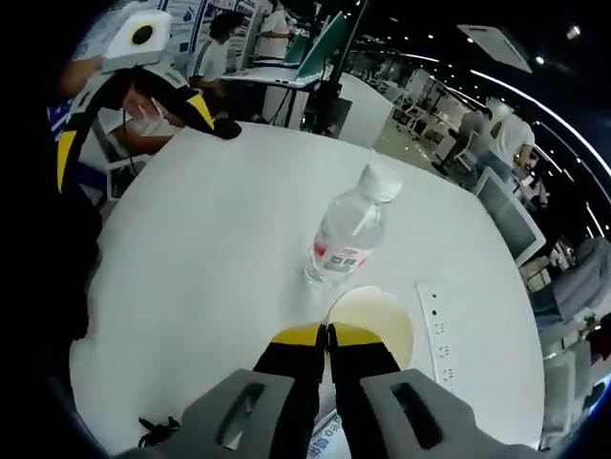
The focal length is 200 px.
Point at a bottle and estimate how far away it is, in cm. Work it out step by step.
Location: (348, 232)
Edges: (327, 211), (383, 234)
Size in pixels = √((383 − 327)² + (234 − 211)²) = 61 px
Physical size ≈ 5.7 cm
Distance = focal length × physical size / size in pixels = 200 × 5.7 / 61 = 18.7 cm
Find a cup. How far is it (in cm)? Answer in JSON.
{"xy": [374, 320], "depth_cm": 12.3}
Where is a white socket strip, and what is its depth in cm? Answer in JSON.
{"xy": [431, 330], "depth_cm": 27.0}
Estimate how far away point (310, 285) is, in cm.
26.8
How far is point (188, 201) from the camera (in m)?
0.29
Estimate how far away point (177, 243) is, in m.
0.24
